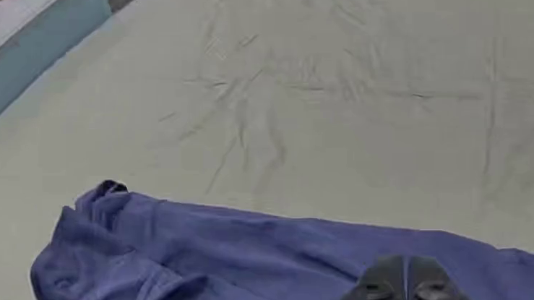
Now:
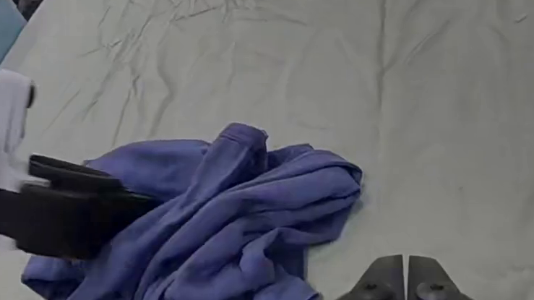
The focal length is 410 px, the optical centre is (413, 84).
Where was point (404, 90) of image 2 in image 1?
[501, 220]
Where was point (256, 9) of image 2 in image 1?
[373, 107]
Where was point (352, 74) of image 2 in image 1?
[459, 196]
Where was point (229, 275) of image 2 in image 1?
out of view
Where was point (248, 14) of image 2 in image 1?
[364, 109]
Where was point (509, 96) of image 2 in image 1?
out of view
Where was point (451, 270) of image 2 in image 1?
out of view
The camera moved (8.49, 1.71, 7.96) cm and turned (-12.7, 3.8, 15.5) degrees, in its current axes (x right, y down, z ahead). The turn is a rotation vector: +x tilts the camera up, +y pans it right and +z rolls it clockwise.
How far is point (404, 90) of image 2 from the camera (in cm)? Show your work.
Match in image 1: (501, 220)
Lens distortion: too large to triangulate
Estimated depth ≈ 31.1 cm
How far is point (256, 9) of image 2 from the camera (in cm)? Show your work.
Match in image 1: (373, 107)
Lens distortion: too large to triangulate
Estimated depth ≈ 43.8 cm
